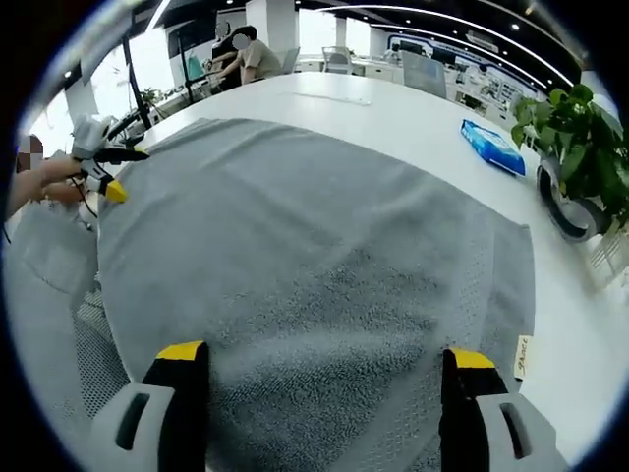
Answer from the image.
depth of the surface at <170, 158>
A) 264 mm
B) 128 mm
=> A) 264 mm
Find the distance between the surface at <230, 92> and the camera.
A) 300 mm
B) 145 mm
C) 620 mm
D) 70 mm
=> C) 620 mm
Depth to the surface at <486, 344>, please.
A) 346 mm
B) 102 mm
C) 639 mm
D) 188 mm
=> B) 102 mm
